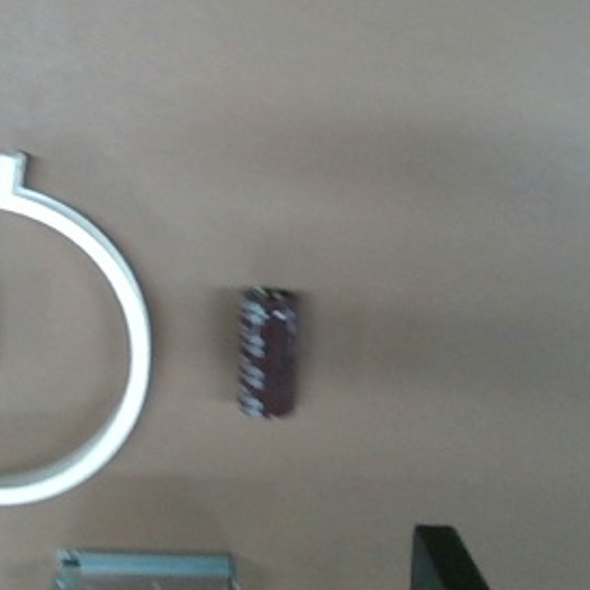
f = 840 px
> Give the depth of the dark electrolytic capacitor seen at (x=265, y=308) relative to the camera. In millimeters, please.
413mm.
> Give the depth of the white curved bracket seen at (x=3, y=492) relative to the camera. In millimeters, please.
429mm.
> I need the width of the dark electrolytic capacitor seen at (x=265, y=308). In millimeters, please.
28mm
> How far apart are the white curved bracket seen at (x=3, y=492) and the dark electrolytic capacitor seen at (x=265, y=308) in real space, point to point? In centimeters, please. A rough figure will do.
~17cm
